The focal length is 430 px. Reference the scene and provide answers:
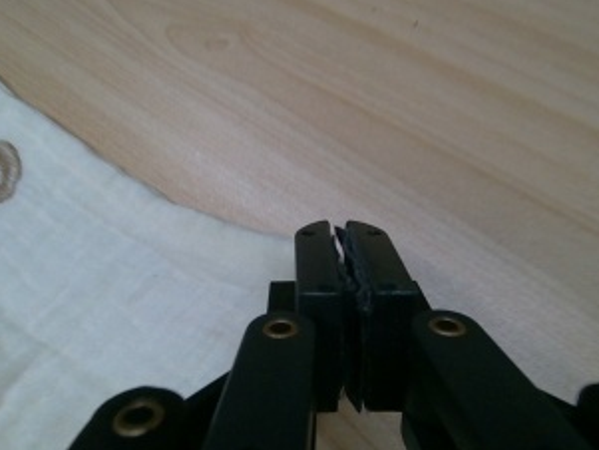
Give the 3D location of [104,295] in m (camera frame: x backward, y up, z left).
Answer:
(-0.128, -0.021, 0.058)

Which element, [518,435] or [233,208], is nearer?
[518,435]

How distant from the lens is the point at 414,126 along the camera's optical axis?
0.149 m

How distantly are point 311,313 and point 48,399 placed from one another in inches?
3.39

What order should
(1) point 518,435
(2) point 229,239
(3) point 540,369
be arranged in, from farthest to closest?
1. (2) point 229,239
2. (3) point 540,369
3. (1) point 518,435

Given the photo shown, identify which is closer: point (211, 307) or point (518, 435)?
point (518, 435)

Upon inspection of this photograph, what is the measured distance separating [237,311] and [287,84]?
86mm

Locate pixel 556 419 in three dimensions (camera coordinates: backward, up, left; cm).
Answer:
(-5.0, -2.3, -3.0)

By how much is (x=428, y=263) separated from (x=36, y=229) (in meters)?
0.123

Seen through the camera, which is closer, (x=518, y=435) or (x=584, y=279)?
(x=518, y=435)

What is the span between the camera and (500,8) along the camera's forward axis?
171 millimetres

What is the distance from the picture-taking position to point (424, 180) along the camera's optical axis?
5.48 inches

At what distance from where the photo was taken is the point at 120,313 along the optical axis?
12.5cm

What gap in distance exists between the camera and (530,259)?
12.5 centimetres

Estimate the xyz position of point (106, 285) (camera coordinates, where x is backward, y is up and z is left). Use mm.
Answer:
(-129, -18, 58)

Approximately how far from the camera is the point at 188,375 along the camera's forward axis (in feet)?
0.382

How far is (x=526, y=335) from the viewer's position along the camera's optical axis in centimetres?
11.6

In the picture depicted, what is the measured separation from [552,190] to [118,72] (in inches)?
6.31

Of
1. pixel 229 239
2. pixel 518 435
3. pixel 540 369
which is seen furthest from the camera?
pixel 229 239

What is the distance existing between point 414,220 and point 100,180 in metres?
0.104

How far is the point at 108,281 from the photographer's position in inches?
5.10

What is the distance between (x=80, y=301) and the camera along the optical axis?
12.7 cm

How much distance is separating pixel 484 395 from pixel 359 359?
0.093 ft
